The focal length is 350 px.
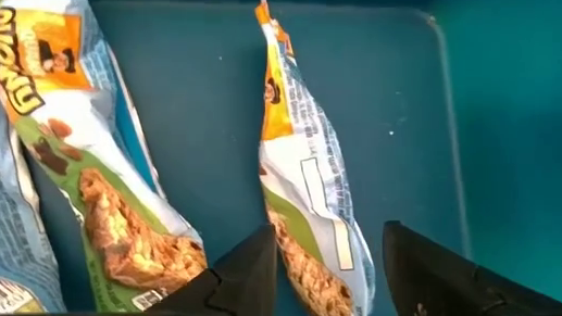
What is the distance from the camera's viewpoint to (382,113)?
0.545 ft

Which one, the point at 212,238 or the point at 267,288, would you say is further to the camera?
the point at 212,238

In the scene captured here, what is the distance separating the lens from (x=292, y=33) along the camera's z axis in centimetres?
15.8

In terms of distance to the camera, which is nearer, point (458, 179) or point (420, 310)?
point (420, 310)

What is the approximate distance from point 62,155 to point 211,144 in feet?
0.170

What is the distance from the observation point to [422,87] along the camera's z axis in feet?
0.566

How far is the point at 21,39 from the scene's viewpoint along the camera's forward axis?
0.107 metres

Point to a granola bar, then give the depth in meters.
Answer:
(308, 207), 0.121 meters

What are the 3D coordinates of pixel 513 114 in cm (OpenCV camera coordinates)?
(10.1, -1.9, 14.8)

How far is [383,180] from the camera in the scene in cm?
16.4

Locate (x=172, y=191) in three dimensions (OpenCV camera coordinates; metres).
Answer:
(-0.042, 0.013, 0.139)

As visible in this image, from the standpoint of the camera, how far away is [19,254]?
106 millimetres

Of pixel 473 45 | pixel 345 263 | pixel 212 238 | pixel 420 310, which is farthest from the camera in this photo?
pixel 473 45

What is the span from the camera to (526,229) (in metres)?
0.147

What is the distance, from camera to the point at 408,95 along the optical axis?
17.0 cm

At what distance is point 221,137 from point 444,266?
99 millimetres

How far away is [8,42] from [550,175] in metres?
0.194

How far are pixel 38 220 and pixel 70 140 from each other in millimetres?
33
